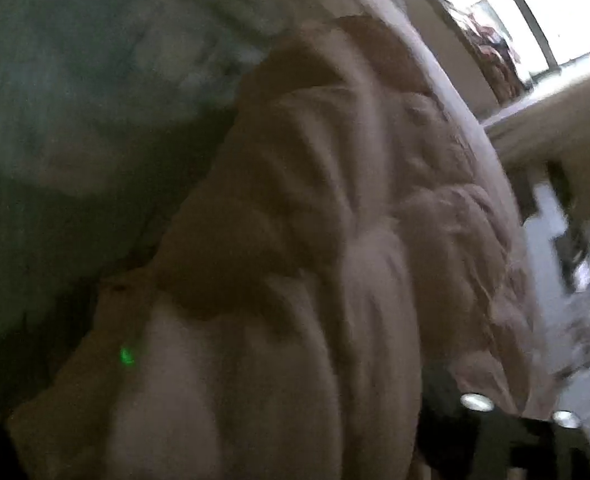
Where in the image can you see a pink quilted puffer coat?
[289, 339]

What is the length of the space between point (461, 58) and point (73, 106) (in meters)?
2.688

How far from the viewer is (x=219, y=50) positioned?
20.4 centimetres

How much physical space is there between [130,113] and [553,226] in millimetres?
2401

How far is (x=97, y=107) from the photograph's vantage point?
129 millimetres

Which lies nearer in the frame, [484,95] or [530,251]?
[530,251]

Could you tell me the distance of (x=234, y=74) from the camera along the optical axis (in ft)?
0.683

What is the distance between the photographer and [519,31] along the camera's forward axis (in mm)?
2140

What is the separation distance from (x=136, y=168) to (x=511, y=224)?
109.0cm

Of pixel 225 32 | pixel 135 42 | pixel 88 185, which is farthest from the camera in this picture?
pixel 225 32

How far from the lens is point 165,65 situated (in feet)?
0.552

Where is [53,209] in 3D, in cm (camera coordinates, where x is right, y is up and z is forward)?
(-8.6, 1.2, 10.0)

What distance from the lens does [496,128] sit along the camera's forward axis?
2158 mm

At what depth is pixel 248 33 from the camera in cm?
23.1

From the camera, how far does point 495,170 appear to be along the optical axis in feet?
3.509

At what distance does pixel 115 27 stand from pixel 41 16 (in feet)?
0.153

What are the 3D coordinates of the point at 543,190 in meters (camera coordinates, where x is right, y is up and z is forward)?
(1.835, 0.370, 2.009)

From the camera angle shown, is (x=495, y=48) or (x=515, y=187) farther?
(x=515, y=187)
